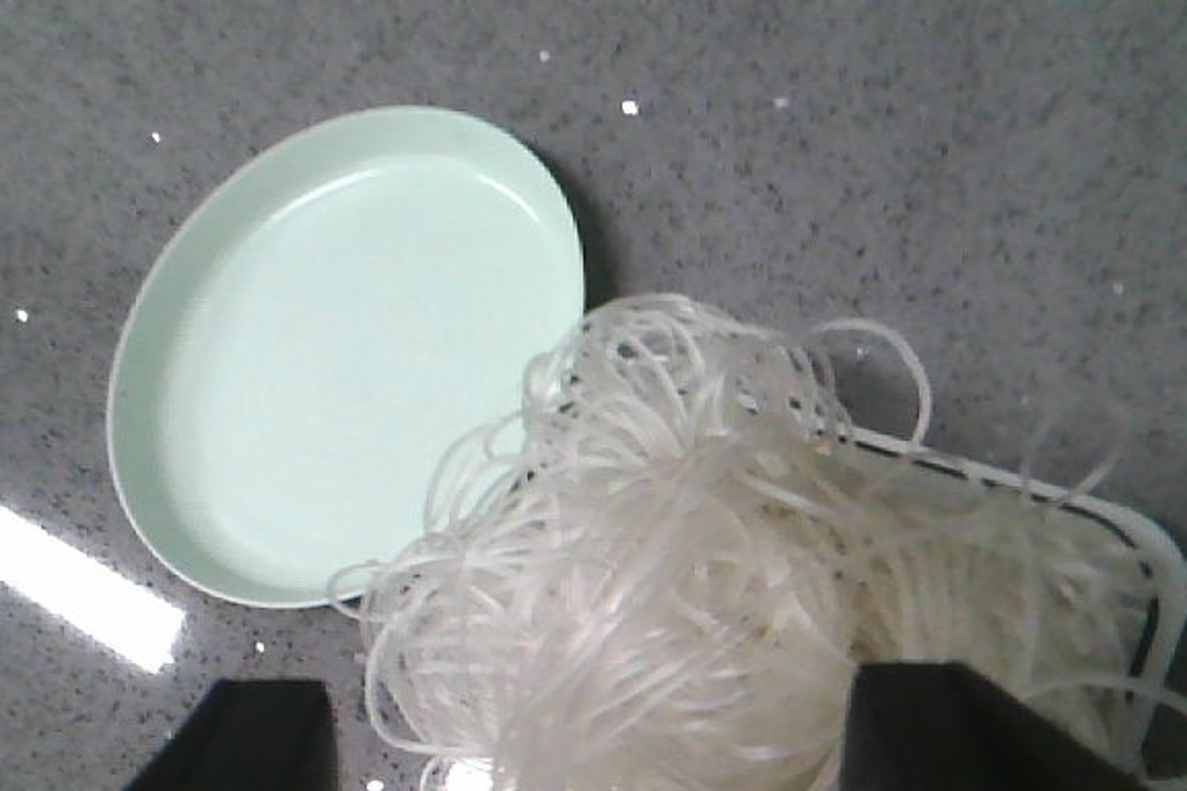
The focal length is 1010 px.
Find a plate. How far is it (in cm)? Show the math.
Pixel: (347, 310)
Endpoints: (164, 560), (493, 125)
Size in the image = sqrt((493 - 164)^2 + (560 - 125)^2) = 545 px
Actual size: about 18.2 cm
Distance = focal length * actual size / size in the image = 1010 * 18.2 / 545 = 33.7 cm
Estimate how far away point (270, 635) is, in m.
0.34
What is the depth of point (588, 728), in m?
0.17
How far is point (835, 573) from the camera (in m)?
0.18
